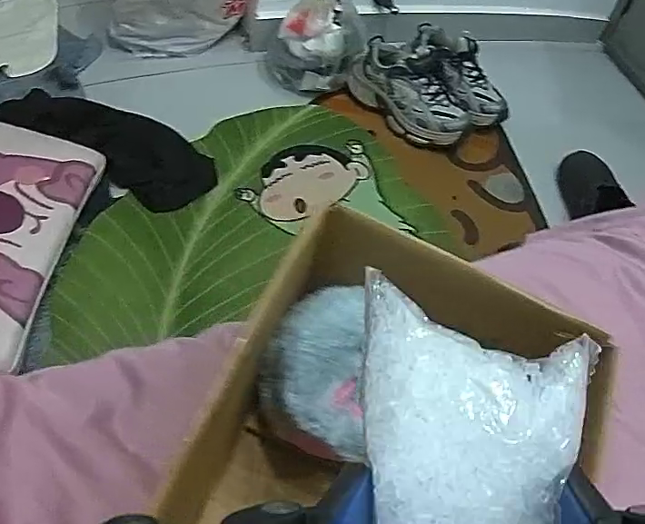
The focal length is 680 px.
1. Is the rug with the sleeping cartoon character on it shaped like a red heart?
No, that rug is green and shaped like a leaf.
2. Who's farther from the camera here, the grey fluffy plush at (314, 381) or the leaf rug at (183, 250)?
leaf rug
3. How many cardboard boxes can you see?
I can see one cardboard box.
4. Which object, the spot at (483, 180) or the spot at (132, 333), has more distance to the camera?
spot at (483, 180)
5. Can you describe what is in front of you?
An open cardboard box holding a fluffy grey item sits on pink fabric, with a clear bag of white bits held over it and rugs, sneakers and plastic bags on the tiled floor beyond.
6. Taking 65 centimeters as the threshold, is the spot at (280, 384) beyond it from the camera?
no
